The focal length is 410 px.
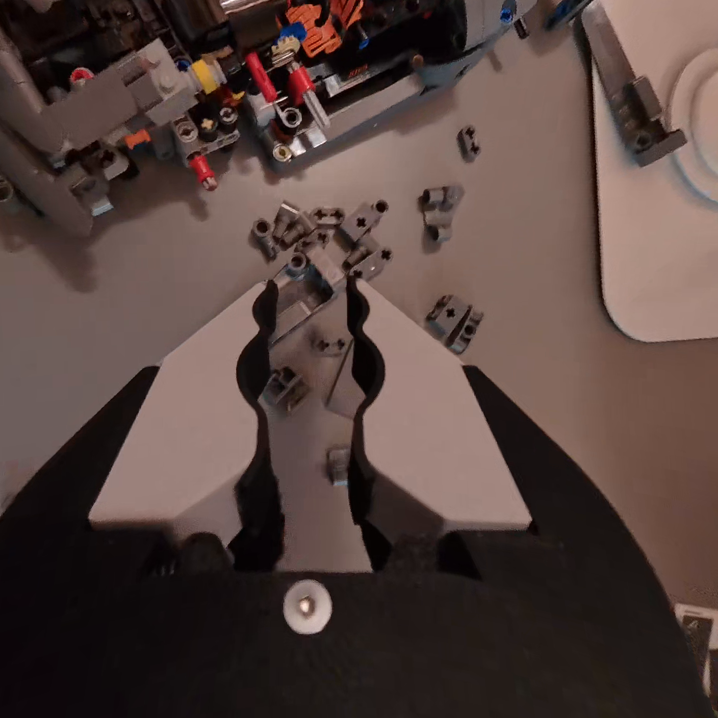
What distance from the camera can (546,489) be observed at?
74mm

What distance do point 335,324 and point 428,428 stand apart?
0.11 metres

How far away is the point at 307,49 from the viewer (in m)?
0.15

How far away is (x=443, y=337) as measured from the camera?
20.1cm

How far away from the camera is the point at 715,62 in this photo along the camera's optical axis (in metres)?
0.23

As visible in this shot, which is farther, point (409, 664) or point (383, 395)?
point (383, 395)

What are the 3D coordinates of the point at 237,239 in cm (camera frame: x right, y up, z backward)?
(-5.2, 5.2, -16.7)

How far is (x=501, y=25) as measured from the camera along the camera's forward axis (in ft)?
0.51

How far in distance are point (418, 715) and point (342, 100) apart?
0.651ft

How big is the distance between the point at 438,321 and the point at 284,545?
0.12 m

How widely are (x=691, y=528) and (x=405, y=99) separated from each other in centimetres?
27.1

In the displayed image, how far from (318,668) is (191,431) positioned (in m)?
0.04

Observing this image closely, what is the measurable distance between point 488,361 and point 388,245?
0.247 ft

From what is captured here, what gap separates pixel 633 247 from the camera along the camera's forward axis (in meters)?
0.23

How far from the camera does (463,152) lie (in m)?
0.20

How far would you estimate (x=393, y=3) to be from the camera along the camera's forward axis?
0.15m

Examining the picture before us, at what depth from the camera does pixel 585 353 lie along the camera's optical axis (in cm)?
22.8

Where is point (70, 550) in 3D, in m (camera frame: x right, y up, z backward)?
(-0.041, -0.027, -0.057)

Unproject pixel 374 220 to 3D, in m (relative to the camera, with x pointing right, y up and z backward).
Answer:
(0.006, 0.062, -0.178)

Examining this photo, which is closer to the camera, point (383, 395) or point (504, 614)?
point (504, 614)
